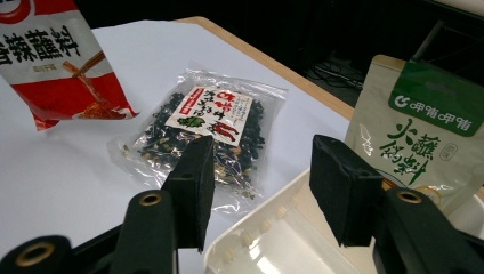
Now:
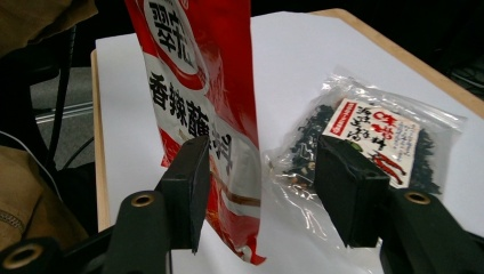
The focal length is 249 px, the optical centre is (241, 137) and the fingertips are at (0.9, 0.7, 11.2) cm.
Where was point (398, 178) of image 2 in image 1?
[232, 137]
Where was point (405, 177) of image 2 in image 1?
[238, 136]
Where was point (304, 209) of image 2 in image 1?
[157, 177]
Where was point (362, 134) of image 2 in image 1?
[206, 110]
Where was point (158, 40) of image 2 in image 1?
out of view
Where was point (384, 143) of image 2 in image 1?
[223, 114]
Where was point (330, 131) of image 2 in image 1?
[179, 112]
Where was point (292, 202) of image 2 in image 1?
[146, 174]
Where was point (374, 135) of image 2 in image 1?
[216, 109]
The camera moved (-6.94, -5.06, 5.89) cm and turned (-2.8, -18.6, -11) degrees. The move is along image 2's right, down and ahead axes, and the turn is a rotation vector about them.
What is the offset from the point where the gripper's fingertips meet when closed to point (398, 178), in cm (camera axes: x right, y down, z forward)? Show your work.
Match in image 1: (232, 137)
Lens distortion: small
Corrected for the turn = (232, 137) rotated by (2.8, 18.6, 11) degrees = (316, 131)
Disparity in x = 316 - 398 = -82 px
Pixels from centre = 316 - 241 = 75 px
Depth = (focal length * move right - pixels from centre * move ahead) / disparity = (249 * (-6.94) - 75 * 5.89) / (-82) = (-1728.06 - 441.75) / (-82) = -2169.81 / (-82) = 26.5 cm
Right of the camera ~ 16.9 cm
Down from the camera ~ 4.5 cm
From the fingertips = (right, down, depth) - fingertips = (16.9, 4.5, 26.5) - (0.9, 0.7, 11.2) = (16.0, 3.8, 15.3) cm
Between the fingers? no
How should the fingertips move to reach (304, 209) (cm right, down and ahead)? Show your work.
Match in image 1: (157, 177)
Lens distortion: small
Corrected for the turn = (157, 177) rotated by (2.8, 18.6, 11) degrees = (236, 154)
Disparity in x = 236 - 304 = -68 px
Pixels from centre = 236 - 241 = -5 px
Depth = (focal length * move right - pixels from centre * move ahead) / disparity = (249 * (-6.94) - (-5) * 5.89) / (-68) = (-1728.06 - (-29.45)) / (-68) = -1698.61 / (-68) = 25.0 cm
Right of the camera = (x - centre x) * depth / focal length = (304 - 241) * 25.0 / 249 = 6.3 cm
Down from the camera = (y - centre y) * depth / focal length = (209 - 137) * 25.0 / 249 = 7.2 cm
From the fingertips = (right, down, depth) - fingertips = (6.3, 7.2, 25.0) - (0.9, 0.7, 11.2) = (5.4, 6.5, 13.8) cm
Between the fingers? no
